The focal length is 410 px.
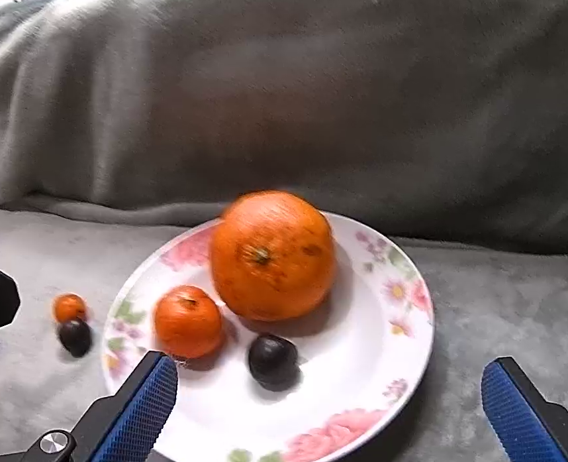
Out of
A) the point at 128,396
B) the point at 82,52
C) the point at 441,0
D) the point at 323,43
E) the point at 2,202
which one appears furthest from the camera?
the point at 2,202

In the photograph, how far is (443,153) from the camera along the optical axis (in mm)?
241

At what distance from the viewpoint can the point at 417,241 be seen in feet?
0.93

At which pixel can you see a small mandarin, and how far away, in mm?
(188,323), 205 mm

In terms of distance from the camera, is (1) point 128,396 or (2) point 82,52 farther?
(2) point 82,52

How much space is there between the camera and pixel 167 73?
25.4 centimetres

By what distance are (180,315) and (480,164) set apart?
0.20m

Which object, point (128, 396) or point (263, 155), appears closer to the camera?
point (128, 396)

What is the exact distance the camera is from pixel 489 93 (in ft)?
0.68

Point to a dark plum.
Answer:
(271, 361)

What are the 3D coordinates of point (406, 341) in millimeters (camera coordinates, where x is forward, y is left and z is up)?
(189, -60, -54)

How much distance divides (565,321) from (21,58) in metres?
0.46

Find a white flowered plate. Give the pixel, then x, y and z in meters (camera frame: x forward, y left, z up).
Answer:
[375, 351], at (0.199, -0.046, -0.062)

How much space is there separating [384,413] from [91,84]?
0.31 m

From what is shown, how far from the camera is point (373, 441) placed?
17.3 cm

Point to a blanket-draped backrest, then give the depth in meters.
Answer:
(324, 81), 0.237 meters

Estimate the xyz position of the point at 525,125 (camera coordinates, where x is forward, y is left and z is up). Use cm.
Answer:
(21.0, -14.4, 6.6)

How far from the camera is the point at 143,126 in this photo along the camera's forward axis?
0.29 metres

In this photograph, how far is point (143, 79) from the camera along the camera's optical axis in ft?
0.85

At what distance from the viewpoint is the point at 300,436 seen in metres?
0.17

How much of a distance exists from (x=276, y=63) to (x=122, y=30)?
118 mm
